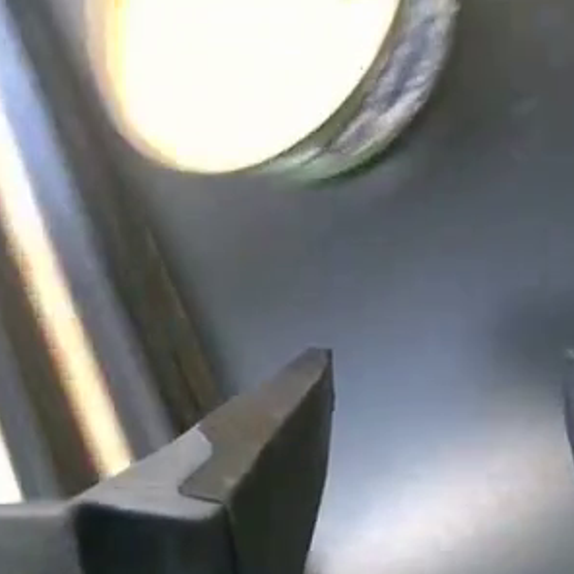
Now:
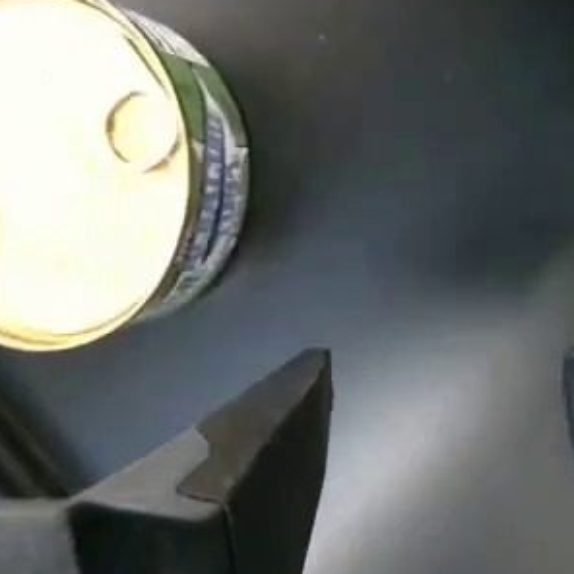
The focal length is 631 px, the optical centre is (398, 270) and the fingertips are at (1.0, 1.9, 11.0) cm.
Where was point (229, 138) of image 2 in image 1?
out of view
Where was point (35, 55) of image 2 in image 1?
out of view
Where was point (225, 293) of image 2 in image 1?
[389, 172]
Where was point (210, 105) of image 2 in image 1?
out of view
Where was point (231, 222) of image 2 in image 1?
[418, 92]
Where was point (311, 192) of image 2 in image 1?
[500, 76]
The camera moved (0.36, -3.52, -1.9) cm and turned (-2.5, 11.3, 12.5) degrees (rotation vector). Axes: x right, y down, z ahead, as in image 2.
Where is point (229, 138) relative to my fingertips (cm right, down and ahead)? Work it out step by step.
Same point in image 1: out of view, so can't triangulate
Depth ≈ 15.3 cm
Right of the camera = (x - centre x) · depth / focal length = (229 - 398) · 15.3 / 631 = -4.1 cm
Down from the camera = (y - centre y) · depth / focal length = (138 - 270) · 15.3 / 631 = -3.2 cm
Offset = (right, down, depth) - fingertips = (-4.1, -3.2, 15.3) - (1.0, 1.9, 11.0) = (-5.1, -5.1, 4.3) cm
Between the fingers? no
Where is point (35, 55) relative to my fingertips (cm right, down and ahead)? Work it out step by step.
Same point in image 1: out of view, so can't triangulate
Depth ≈ 13.7 cm
Right of the camera = (x - centre x) · depth / focal length = (35 - 398) · 13.7 / 631 = -7.9 cm
Down from the camera = (y - centre y) · depth / focal length = (55 - 270) · 13.7 / 631 = -4.7 cm
Offset = (right, down, depth) - fingertips = (-7.9, -4.7, 13.7) - (1.0, 1.9, 11.0) = (-8.9, -6.6, 2.7) cm
Between the fingers? no
